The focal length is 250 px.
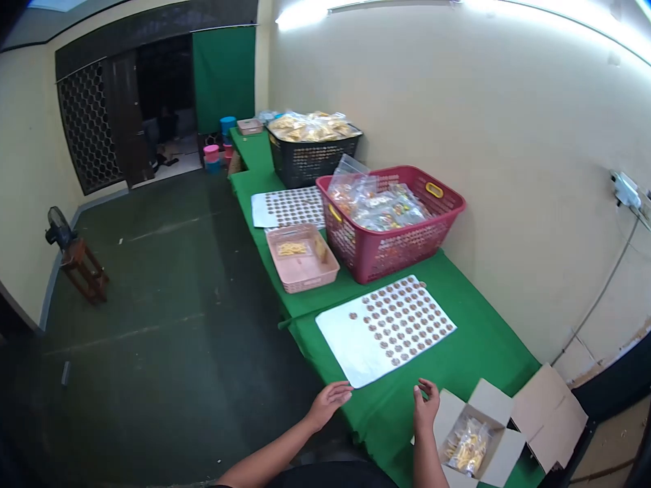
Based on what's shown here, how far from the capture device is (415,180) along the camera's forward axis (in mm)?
1184

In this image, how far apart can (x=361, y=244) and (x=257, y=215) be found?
0.678m

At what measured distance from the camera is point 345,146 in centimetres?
143.1

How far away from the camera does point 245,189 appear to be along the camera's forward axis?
148.7 centimetres

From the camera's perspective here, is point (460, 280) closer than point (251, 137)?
Yes

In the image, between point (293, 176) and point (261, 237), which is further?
point (293, 176)

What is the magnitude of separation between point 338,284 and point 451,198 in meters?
0.624

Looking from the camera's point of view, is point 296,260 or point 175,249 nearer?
point 296,260

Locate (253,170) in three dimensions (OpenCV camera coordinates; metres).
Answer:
(-0.518, -0.521, 1.671)

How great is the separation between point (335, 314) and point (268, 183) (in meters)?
1.018

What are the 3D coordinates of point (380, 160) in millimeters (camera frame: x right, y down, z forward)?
(496, -759, 2144)

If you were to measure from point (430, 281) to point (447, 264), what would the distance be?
0.148 m

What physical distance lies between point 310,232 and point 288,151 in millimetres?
499

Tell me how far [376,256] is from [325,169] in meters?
0.831

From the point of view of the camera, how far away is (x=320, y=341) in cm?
82.0

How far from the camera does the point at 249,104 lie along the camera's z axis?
2.894 metres

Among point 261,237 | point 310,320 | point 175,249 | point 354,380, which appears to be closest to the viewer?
point 354,380

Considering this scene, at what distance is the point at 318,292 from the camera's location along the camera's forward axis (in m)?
0.946

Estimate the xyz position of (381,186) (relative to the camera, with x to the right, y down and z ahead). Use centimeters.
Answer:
(27.2, -27.9, 116.6)

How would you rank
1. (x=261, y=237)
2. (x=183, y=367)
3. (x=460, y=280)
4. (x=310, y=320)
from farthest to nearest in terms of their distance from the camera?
1. (x=183, y=367)
2. (x=261, y=237)
3. (x=460, y=280)
4. (x=310, y=320)

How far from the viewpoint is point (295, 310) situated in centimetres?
86.5

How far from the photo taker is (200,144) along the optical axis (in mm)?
2958

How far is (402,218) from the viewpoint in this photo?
98.5cm
